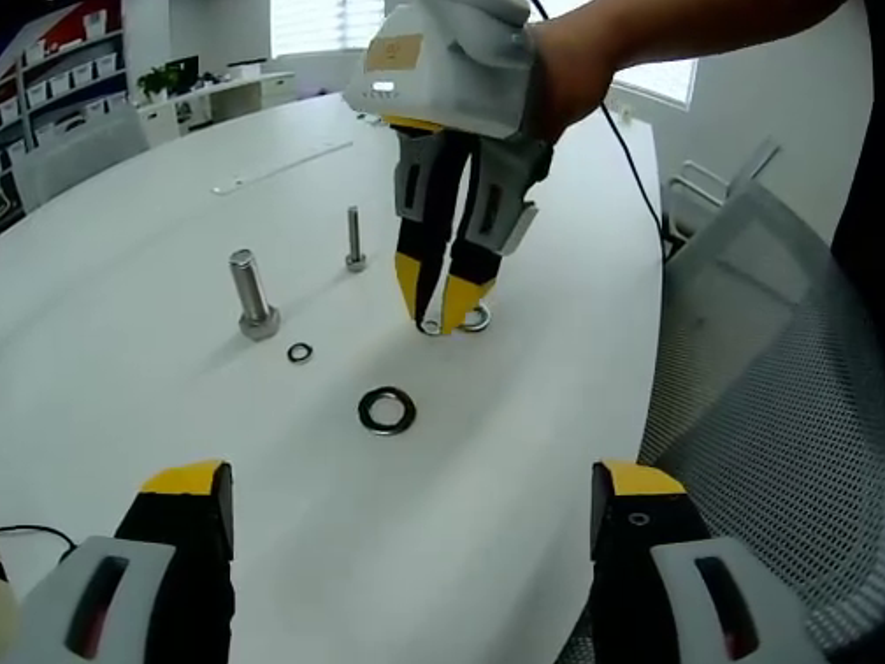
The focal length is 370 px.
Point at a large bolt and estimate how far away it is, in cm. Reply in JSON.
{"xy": [259, 315], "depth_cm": 26.7}
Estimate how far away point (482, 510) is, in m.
0.18
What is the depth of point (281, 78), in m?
2.61
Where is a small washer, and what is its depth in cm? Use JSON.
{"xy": [378, 394], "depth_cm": 23.6}
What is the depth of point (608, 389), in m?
0.24
